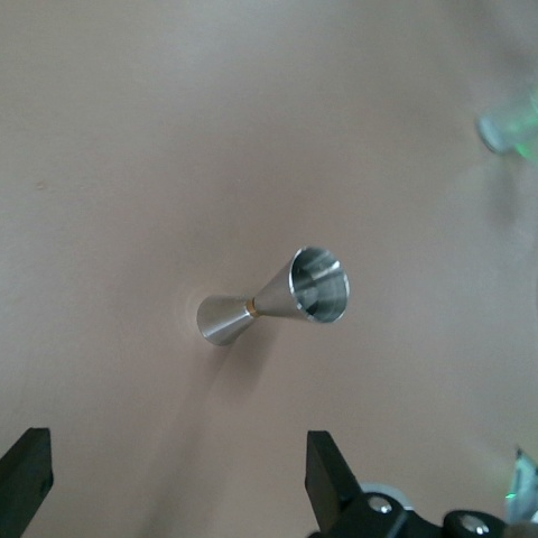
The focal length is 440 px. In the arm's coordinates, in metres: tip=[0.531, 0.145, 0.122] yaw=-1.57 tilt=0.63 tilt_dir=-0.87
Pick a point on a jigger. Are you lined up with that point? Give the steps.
Jigger: at (309, 290)
Where the gripper would land if lowered straight down: (91, 427)
Offset right in the picture ≈ 0.113 m
Offset up in the picture ≈ 0.083 m
Picture right, in the arm's axes = (cos(yaw), sin(yaw)) = (cos(-1.57), sin(-1.57)) = (0.001, -1.000)
Picture up, in the arm's axes = (-sin(yaw), cos(yaw)) = (1.000, 0.001)
Move = offset right · picture right + offset up · picture up = 0.113 · (0.001, -1.000) + 0.083 · (1.000, 0.001) = (0.083, -0.113) m
New position = tip + move = (0.531, 0.145) + (0.083, -0.113) = (0.614, 0.032) m
Length of the move = √(0.083² + (-0.113)²) = 0.140 m
Lined up (within 0.02 m)? 0.140 ≥ 0.02, so no
